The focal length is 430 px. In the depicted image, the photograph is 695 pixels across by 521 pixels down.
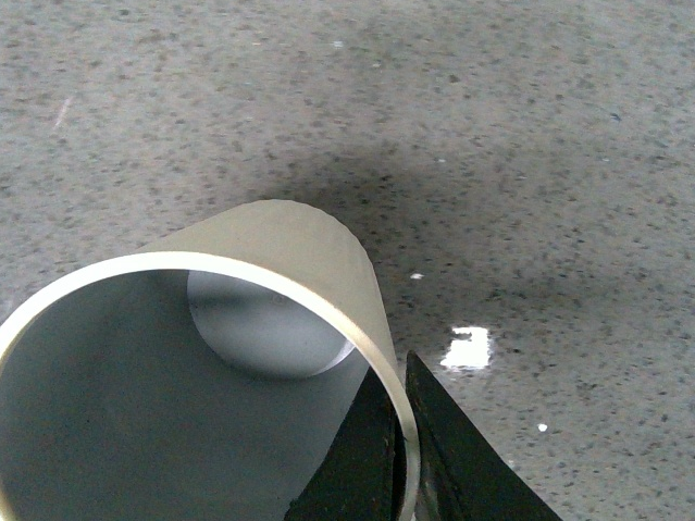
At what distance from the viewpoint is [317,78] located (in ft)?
0.57

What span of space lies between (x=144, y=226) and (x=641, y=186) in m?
0.20

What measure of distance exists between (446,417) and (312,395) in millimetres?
90

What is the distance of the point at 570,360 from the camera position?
0.17 meters

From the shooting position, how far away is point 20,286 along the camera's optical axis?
0.19 m

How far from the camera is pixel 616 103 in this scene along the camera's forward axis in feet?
0.54

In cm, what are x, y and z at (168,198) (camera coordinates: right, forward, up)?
(-7.5, 18.1, 2.6)

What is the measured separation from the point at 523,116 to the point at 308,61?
8.7cm

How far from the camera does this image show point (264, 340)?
16.9cm

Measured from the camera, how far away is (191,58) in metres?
0.18

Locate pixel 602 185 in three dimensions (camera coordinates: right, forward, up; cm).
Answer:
(9.8, 16.6, 2.9)

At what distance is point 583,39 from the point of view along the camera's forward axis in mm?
163

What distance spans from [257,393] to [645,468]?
0.518 feet

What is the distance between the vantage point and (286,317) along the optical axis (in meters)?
0.17

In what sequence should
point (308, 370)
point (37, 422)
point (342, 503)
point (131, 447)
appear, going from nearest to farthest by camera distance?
point (342, 503), point (37, 422), point (131, 447), point (308, 370)

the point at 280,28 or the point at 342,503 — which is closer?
the point at 342,503

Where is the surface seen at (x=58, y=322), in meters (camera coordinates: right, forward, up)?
(-0.055, 0.081, -0.012)

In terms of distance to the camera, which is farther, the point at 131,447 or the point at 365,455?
the point at 131,447

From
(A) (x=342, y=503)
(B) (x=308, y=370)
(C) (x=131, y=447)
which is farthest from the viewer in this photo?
(B) (x=308, y=370)

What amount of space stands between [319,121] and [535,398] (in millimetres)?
142

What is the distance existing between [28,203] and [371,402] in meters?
0.19

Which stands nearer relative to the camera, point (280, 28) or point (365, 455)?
point (365, 455)

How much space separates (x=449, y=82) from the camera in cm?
16.8
